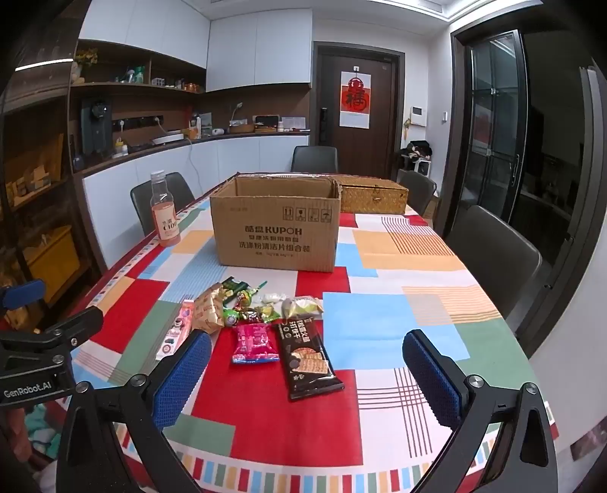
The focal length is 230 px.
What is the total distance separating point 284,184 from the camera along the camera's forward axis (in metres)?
0.503

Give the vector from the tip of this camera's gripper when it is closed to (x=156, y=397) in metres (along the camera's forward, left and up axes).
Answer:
(-0.074, 0.051, -0.008)

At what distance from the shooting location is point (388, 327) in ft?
1.092

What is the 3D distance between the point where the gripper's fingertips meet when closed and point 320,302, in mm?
254

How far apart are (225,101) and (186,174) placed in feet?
3.725

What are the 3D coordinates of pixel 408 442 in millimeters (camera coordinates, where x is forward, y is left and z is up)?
(180, -110, -197)

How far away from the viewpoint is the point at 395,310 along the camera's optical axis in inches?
14.38

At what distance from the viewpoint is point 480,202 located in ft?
4.588

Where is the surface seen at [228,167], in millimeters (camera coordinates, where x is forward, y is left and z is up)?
(2103, 783, 939)

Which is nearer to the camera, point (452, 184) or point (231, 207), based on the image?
point (231, 207)

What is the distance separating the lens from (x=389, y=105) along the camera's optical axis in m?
2.088

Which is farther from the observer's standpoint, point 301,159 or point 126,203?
point 301,159

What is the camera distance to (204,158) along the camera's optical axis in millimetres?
1777

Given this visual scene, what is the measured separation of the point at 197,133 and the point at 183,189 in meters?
1.008

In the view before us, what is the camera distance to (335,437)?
0.194m

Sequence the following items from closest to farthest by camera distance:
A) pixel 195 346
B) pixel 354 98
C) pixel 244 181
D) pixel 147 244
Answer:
1. pixel 195 346
2. pixel 244 181
3. pixel 147 244
4. pixel 354 98

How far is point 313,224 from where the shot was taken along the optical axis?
395 millimetres

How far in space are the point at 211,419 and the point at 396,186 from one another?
818mm

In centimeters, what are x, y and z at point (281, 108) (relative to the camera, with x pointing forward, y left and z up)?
(202.2, 26.4, 157.2)

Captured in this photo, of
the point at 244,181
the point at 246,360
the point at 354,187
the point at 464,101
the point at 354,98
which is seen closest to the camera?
the point at 246,360

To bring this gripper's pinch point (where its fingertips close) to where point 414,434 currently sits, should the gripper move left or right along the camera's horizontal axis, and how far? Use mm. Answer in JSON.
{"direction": "right", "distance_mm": 119}

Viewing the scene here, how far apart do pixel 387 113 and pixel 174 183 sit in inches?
91.20

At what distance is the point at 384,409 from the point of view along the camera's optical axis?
0.721 ft

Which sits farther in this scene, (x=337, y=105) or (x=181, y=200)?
(x=337, y=105)

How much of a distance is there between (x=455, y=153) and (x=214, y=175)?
2.224 m

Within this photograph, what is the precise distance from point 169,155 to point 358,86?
205.4cm

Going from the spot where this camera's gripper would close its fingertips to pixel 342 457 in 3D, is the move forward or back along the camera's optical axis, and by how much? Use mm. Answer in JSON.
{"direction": "forward", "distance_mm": 44}
